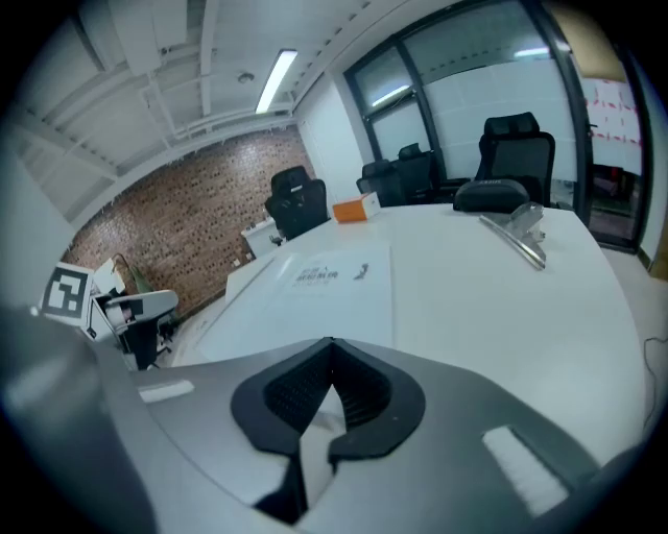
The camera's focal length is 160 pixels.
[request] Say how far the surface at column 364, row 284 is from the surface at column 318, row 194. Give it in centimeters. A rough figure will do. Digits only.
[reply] 118
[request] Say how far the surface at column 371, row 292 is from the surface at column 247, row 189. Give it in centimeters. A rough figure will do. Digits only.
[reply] 297
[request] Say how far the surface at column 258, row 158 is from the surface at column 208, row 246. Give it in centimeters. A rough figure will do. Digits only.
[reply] 176
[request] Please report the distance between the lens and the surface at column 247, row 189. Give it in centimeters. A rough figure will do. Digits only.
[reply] 238
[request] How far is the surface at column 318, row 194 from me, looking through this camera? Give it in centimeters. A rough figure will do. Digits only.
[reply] 122
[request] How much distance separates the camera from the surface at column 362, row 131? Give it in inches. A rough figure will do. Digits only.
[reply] 75
